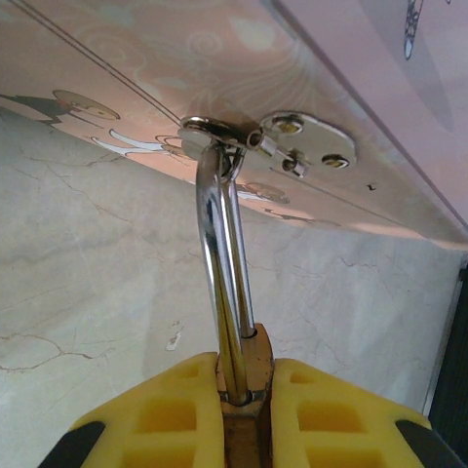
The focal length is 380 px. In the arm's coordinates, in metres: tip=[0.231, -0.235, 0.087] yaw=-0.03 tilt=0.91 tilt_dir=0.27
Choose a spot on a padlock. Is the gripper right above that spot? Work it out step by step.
Padlock: pixel (253, 357)
Where the gripper would land: (98, 309)
Gap right in the picture ≈ -0.008 m, after correcting for the viewing angle (in raw pixels, the point is right of the landing spot)
Gap up in the picture ≈ 0.014 m, after correcting for the viewing angle (in raw pixels, the point is below the landing spot)
Picture right, in the arm's axes = (cos(yaw), sin(yaw)) = (cos(-0.03), sin(-0.03)) = (1.000, -0.030)
Picture up, in the arm's axes = (-sin(yaw), cos(yaw)) = (0.030, 1.000)
Move = gap right × picture right + gap up × picture up = -0.008 × (1.000, -0.030) + 0.014 × (0.030, 1.000) = (-0.008, 0.014) m
Target = tip + move = (0.231, -0.235) + (-0.008, 0.014) = (0.223, -0.221) m
Distance to move = √((-0.008)² + 0.014²) = 0.016 m
Lined up (within 0.02 m)? 0.016 < 0.02, so yes
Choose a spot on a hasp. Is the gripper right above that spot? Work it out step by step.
Hasp: pixel (303, 136)
Where the gripper would land: (98, 309)
Gap right in the picture ≈ -0.003 m
Gap up in the picture ≈ 0.057 m
Picture right, in the arm's axes = (cos(yaw), sin(yaw)) = (cos(-0.03), sin(-0.03)) = (1.000, -0.030)
Picture up, in the arm's axes = (-sin(yaw), cos(yaw)) = (0.030, 1.000)
Move = gap right × picture right + gap up × picture up = -0.003 × (1.000, -0.030) + 0.057 × (0.030, 1.000) = (-0.001, 0.057) m
Target = tip + move = (0.231, -0.235) + (-0.001, 0.057) = (0.230, -0.178) m
Distance to move = √((-0.001)² + 0.057²) = 0.057 m
Lined up (within 0.02 m)? 0.057 ≥ 0.02, so no
